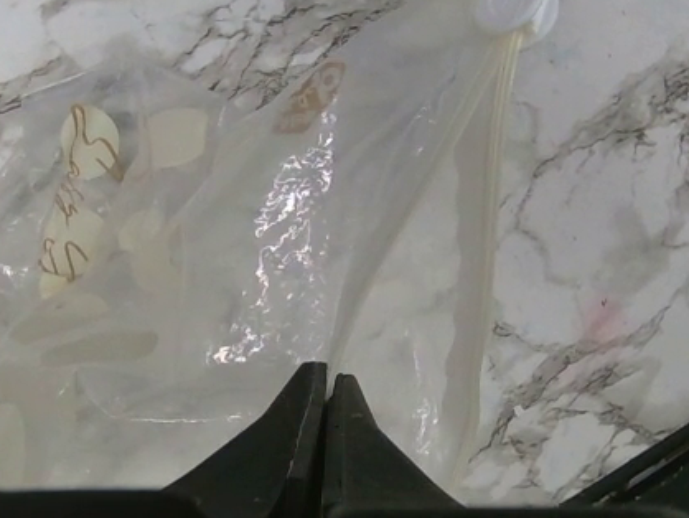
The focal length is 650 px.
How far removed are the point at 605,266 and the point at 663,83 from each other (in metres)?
0.109

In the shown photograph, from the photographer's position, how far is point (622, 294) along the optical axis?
38.3cm

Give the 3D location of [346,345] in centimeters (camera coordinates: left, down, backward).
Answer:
(-0.1, 4.6, -33.8)

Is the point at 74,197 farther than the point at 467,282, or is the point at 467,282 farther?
the point at 467,282

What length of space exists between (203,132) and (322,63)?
6.7cm

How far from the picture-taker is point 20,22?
0.928 ft

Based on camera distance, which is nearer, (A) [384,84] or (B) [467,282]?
(A) [384,84]

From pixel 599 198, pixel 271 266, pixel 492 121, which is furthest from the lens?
pixel 599 198

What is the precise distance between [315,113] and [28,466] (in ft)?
0.707

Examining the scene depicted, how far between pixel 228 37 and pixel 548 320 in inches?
9.04

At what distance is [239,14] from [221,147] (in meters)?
0.062

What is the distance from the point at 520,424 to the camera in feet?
1.227

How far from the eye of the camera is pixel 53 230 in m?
0.289

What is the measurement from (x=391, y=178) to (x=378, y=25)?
0.245 ft

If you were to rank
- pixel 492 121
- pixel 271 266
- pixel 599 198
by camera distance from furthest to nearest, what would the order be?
pixel 599 198 → pixel 492 121 → pixel 271 266

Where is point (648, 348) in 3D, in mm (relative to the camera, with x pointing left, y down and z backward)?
(-189, 56, -394)

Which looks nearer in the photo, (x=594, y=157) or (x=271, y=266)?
(x=271, y=266)

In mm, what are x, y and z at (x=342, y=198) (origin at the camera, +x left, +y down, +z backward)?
(1, -30, -328)

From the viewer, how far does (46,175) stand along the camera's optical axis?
28.9 centimetres

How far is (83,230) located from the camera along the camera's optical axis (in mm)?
292

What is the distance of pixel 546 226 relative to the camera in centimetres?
36.4

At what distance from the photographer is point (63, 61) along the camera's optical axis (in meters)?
0.289

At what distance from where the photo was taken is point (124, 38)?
0.966ft
